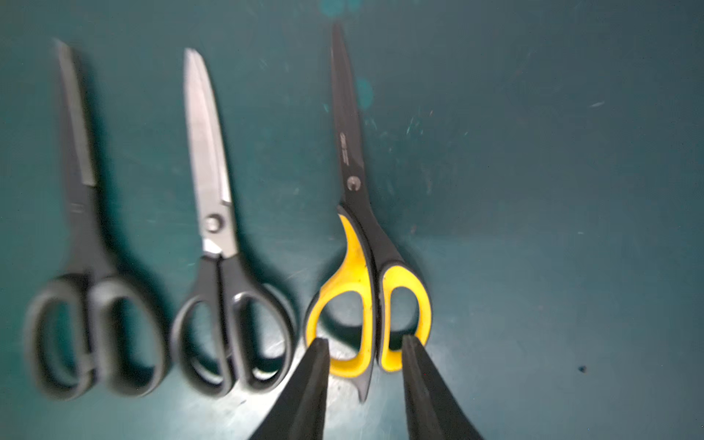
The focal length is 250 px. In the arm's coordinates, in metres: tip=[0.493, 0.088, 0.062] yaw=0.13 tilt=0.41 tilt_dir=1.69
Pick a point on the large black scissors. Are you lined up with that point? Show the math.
Large black scissors: pixel (91, 288)
Spot straight below the gripper: (354, 307)
Gap right in the picture ≈ -0.140 m
Gap up in the picture ≈ 0.013 m
Picture right, in the arm's axes = (cos(yaw), sin(yaw)) = (cos(0.13), sin(0.13)) = (0.992, 0.130)
Picture up, in the arm's axes = (-sin(yaw), cos(yaw)) = (-0.130, 0.992)
Move = gap right * picture right + gap up * picture up = -0.140 * (0.992, 0.130) + 0.013 * (-0.130, 0.992) = (-0.141, -0.005) m
Target = tip + move = (0.493, 0.088) + (-0.141, -0.005) = (0.352, 0.083) m
Distance to move = sqrt((-0.141)^2 + (-0.005)^2) = 0.141 m
Lined up (within 0.02 m)? 0.141 >= 0.02, so no
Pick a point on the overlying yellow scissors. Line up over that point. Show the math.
Overlying yellow scissors: pixel (372, 271)
Spot straight below the gripper: (354, 307)
Gap right in the picture ≈ 0.010 m
Gap up in the picture ≈ 0.023 m
Picture right, in the arm's axes = (cos(yaw), sin(yaw)) = (cos(0.13), sin(0.13)) = (0.992, 0.130)
Picture up, in the arm's axes = (-sin(yaw), cos(yaw)) = (-0.130, 0.992)
Move = gap right * picture right + gap up * picture up = 0.010 * (0.992, 0.130) + 0.023 * (-0.130, 0.992) = (0.007, 0.024) m
Target = tip + move = (0.493, 0.088) + (0.007, 0.024) = (0.500, 0.112) m
Distance to move = sqrt(0.007^2 + 0.024^2) = 0.025 m
Already lined up (within 0.02 m)? 0.025 >= 0.02, so no
